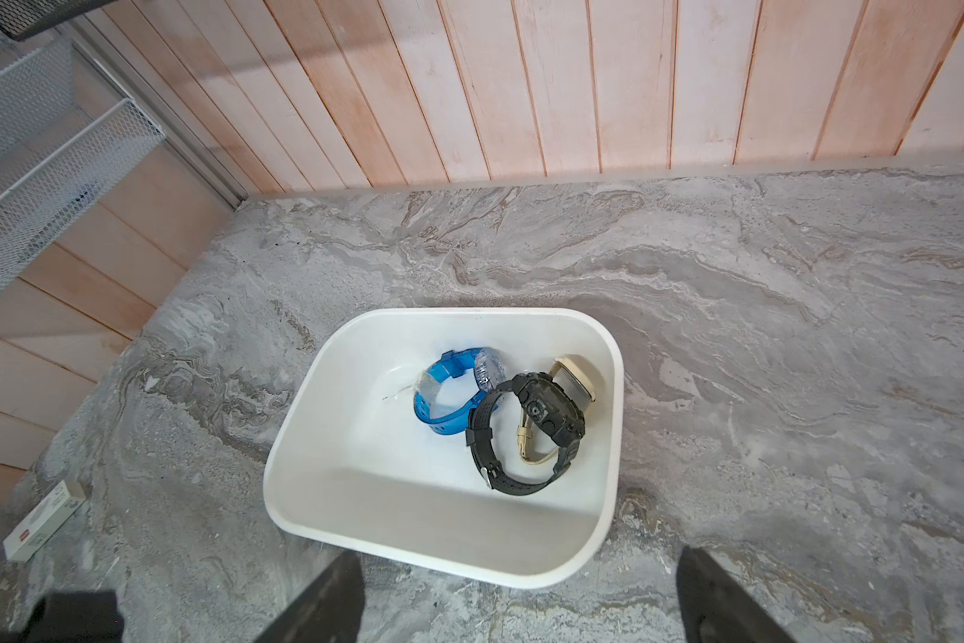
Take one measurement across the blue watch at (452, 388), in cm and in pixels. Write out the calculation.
Real span ≈ 8.4 cm
Edges: (426, 423), (485, 347)
Apparent span = √((485 - 426)² + (423 - 347)²) = 96 px
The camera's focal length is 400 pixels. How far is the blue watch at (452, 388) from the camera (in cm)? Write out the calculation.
Depth = focal length · real span / apparent span = 400 · 8.4 / 96 = 35.0 cm
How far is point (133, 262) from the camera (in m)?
0.554
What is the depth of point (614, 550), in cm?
25.8
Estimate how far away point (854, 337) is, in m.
0.284
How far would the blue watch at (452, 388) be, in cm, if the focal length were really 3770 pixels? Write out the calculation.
Depth = focal length · real span / apparent span = 3770 · 8.4 / 96 = 329.9 cm
